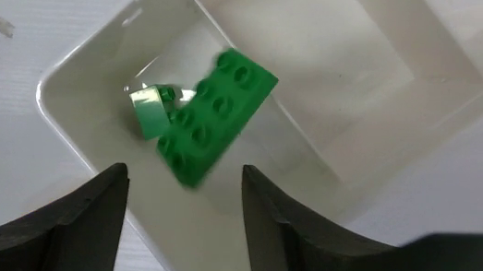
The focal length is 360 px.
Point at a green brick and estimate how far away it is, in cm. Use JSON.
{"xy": [153, 101], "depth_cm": 22.0}
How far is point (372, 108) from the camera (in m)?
0.24
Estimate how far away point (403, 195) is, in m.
0.25
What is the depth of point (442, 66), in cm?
19.8
